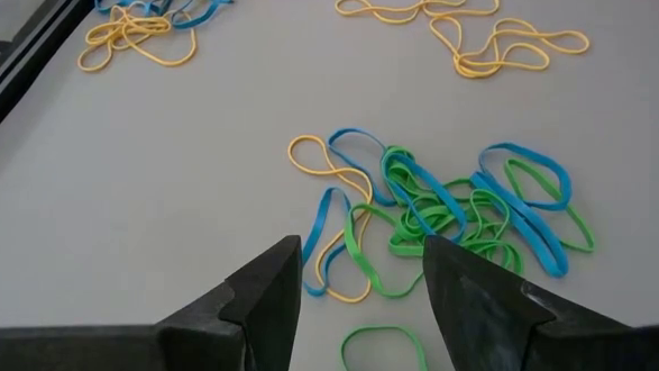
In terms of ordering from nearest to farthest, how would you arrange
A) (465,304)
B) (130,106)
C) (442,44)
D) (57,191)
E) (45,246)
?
(465,304) → (45,246) → (57,191) → (130,106) → (442,44)

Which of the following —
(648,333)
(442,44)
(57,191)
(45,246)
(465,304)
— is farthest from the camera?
(442,44)

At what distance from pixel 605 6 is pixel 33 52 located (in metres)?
0.548

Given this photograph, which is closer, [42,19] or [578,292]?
[578,292]

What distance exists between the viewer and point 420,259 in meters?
0.234

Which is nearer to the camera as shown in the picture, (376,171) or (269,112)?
(376,171)

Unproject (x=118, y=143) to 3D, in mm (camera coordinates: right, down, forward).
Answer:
(-170, -34, 291)

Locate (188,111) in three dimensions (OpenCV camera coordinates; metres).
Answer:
(-0.119, -0.062, 0.306)

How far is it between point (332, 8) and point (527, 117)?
21.4 centimetres

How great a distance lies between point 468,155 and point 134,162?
257mm

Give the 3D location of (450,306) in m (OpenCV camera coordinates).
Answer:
(0.029, 0.029, 0.087)

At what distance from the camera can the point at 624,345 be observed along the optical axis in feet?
0.135

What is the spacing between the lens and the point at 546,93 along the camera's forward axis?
303mm

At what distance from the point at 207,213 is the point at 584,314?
0.235 meters

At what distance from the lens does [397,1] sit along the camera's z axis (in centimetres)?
37.1

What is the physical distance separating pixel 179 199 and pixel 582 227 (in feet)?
0.915

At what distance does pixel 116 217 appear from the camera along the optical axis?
258mm

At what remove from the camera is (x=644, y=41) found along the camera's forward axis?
0.331m

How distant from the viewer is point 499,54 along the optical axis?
0.329 meters

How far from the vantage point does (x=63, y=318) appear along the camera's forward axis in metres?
0.223

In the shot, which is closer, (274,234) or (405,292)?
(405,292)

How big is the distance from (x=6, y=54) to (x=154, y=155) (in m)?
0.189

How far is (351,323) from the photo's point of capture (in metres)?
0.216
